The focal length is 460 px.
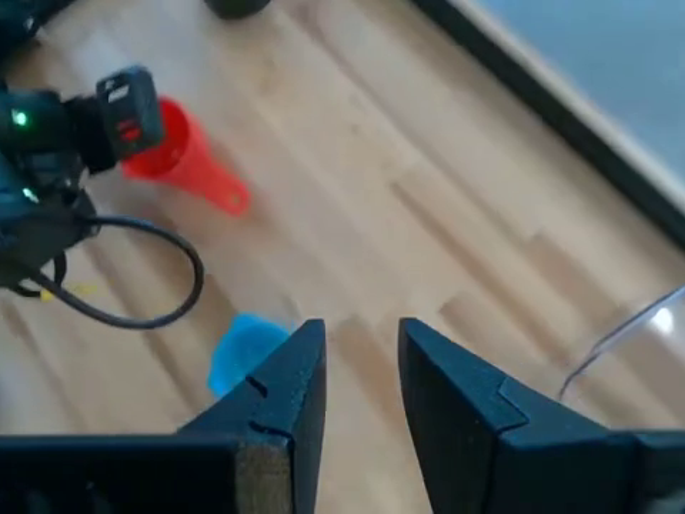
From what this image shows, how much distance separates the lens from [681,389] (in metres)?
0.37

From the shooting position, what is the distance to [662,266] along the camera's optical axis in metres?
0.39

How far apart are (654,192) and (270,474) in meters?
0.45

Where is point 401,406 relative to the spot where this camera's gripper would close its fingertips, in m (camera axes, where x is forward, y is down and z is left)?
(0.283, 0.108, -0.044)

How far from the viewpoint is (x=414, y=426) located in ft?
0.31

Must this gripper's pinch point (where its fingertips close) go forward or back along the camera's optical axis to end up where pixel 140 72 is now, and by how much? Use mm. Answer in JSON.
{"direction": "forward", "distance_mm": 197}

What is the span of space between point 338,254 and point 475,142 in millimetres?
164

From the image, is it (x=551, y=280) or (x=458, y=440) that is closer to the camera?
(x=458, y=440)

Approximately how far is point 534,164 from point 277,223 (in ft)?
0.79

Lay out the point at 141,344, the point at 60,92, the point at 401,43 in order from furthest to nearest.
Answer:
the point at 60,92, the point at 401,43, the point at 141,344

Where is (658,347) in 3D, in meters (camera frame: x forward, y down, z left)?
(0.381, 0.073, -0.255)

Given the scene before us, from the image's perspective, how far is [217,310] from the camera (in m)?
0.42

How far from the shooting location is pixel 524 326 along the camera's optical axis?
1.297ft

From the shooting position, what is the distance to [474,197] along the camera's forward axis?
1.380ft

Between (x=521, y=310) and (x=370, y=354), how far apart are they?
0.439ft

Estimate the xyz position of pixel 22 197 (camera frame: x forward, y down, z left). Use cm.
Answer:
(23.2, -3.1, 16.8)

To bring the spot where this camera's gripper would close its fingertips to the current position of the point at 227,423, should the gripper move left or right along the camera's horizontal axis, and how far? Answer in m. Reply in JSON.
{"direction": "left", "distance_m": 0.020}

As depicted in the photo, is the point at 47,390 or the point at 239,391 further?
the point at 47,390

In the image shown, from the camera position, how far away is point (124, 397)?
417 millimetres

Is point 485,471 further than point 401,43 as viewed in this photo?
No

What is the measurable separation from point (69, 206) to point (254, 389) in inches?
11.41

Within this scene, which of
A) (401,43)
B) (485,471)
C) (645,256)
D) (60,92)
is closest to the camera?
(485,471)

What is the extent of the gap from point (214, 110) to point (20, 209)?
0.889ft

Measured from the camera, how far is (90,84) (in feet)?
1.60

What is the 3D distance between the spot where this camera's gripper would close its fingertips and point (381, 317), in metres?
0.30

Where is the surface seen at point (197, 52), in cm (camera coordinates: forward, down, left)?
(48.1, -21.7, 15.4)

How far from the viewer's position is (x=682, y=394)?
37.2 cm
